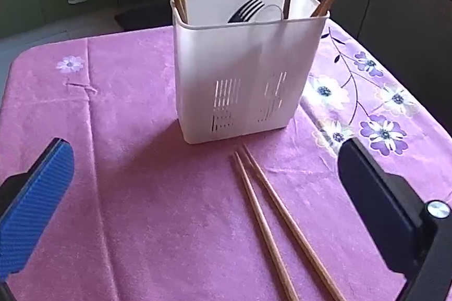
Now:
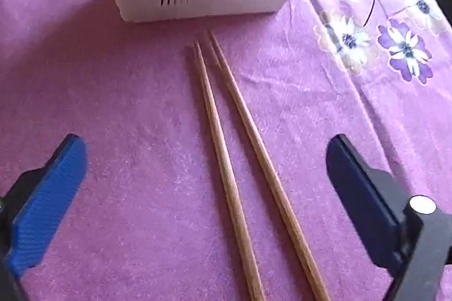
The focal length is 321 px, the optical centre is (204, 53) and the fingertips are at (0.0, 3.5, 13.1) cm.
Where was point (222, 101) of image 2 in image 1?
[256, 185]
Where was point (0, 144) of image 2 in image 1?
[112, 221]
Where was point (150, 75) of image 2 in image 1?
[209, 174]
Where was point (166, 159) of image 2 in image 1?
[224, 221]
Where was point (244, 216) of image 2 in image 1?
[278, 250]
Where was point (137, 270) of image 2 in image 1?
[212, 289]
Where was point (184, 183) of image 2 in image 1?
[238, 234]
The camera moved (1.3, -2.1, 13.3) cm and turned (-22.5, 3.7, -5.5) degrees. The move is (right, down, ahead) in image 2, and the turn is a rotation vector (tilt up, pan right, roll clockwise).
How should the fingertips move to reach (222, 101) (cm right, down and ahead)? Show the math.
Match in image 1: (256, 185)
Lens distortion: too large to triangulate
Estimated depth ≈ 21.1 cm
Right of the camera = (x - centre x) · depth / focal length = (222 - 204) · 21.1 / 321 = 1.2 cm
Down from the camera = (y - centre y) · depth / focal length = (101 - 53) · 21.1 / 321 = 3.2 cm
Offset = (right, down, depth) - fingertips = (1.2, 3.2, 21.1) - (0.0, 3.5, 13.1) = (1.2, -0.3, 8.0) cm
Is that point where the fingertips would close? no
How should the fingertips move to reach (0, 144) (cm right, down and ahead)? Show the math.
Match in image 1: (112, 221)
Lens distortion: too large to triangulate
Estimated depth ≈ 16.8 cm
Right of the camera ≈ -13.0 cm
Down from the camera ≈ 5.8 cm
Offset = (right, down, depth) - fingertips = (-13.0, 5.8, 16.8) - (0.0, 3.5, 13.1) = (-13.0, 2.3, 3.7) cm
Is that point where the fingertips would close? no
